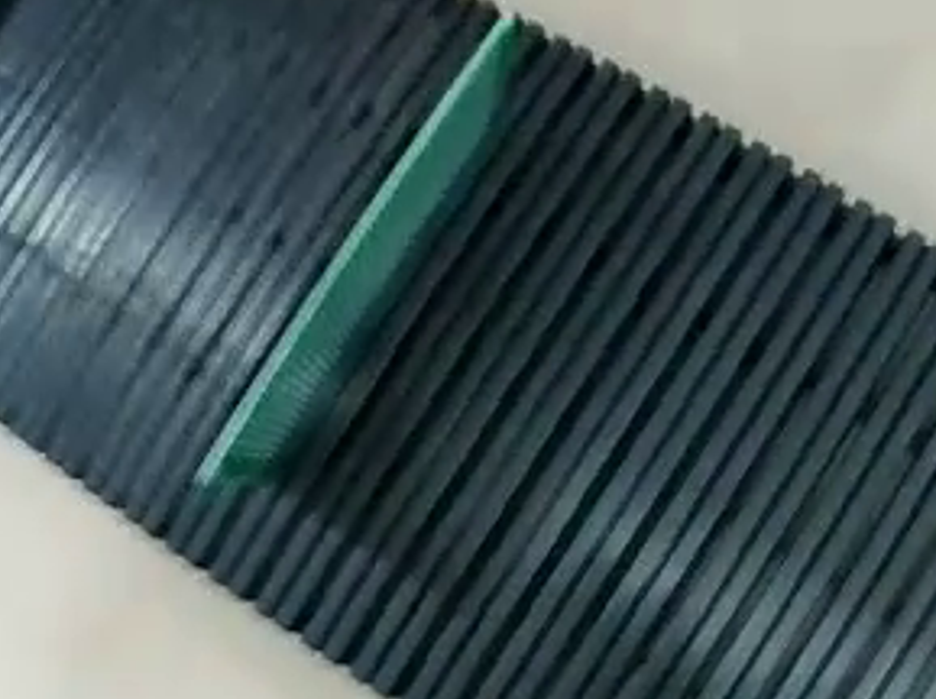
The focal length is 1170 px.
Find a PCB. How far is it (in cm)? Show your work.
Position in the image: (361, 270)
Edge pixels: (234, 484), (520, 29)
Apparent span = √((520 − 234)² + (484 − 29)²) = 537 px
Real span ≈ 14.2 cm
Depth = focal length × real span / apparent span = 1170 × 14.2 / 537 = 30.9 cm
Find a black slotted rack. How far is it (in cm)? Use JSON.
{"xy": [652, 519], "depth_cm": 29.1}
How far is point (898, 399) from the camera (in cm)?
28.3
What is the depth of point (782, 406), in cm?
28.7
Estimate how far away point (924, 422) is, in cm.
28.3
